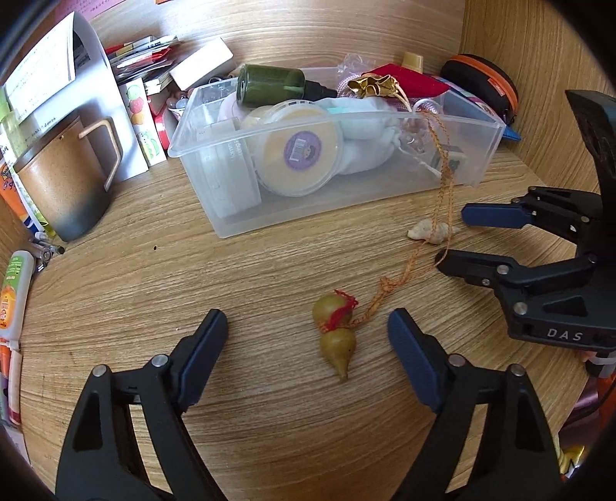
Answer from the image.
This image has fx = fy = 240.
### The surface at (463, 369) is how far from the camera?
The surface at (463, 369) sits about 0.061 m away.

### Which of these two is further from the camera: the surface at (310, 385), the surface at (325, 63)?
The more distant is the surface at (325, 63).

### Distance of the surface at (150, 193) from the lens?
Depth: 0.191 m.

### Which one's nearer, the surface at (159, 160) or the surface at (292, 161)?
Looks like the surface at (292, 161).

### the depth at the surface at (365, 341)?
Close to 0.114 m.

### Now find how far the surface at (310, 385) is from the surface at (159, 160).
It comes to 0.275 m.

